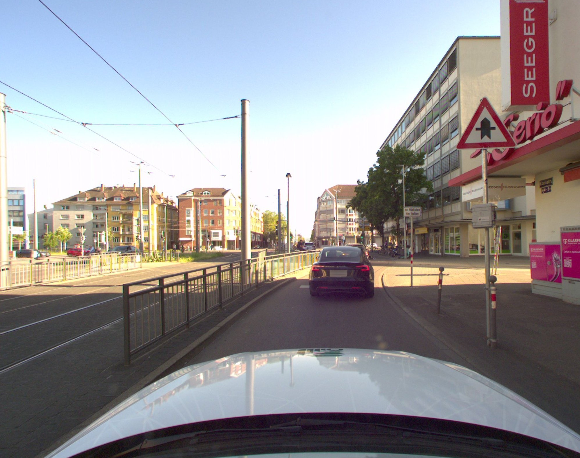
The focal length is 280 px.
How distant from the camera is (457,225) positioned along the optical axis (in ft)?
81.7

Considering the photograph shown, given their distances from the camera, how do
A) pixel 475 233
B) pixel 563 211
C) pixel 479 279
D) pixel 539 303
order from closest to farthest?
1. pixel 539 303
2. pixel 563 211
3. pixel 479 279
4. pixel 475 233

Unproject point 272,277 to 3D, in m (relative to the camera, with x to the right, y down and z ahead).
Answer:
(-0.59, 1.78, 10.44)

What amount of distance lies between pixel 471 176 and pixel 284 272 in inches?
297

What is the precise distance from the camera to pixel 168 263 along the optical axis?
21897mm

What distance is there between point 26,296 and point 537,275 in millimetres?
14368

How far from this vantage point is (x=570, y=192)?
246 inches

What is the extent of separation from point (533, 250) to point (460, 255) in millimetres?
19699

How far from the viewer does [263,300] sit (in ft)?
24.6

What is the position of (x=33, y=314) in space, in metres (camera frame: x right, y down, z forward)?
(-5.26, 1.78, 6.29)

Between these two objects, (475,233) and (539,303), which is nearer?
(539,303)

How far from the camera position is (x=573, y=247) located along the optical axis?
564 centimetres

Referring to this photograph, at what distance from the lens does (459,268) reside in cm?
1502

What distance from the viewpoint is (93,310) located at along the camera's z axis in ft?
21.8

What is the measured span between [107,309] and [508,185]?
426 inches

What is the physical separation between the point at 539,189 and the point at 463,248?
18845 millimetres

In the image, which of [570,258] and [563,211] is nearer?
[570,258]

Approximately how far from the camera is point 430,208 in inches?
1216

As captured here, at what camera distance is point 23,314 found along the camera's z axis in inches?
249

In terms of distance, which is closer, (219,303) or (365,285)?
(219,303)

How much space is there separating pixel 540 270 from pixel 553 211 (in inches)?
61.8

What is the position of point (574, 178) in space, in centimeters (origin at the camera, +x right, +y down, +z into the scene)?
(644, -114, 581)

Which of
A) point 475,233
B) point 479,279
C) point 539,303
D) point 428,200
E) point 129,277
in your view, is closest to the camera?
point 539,303
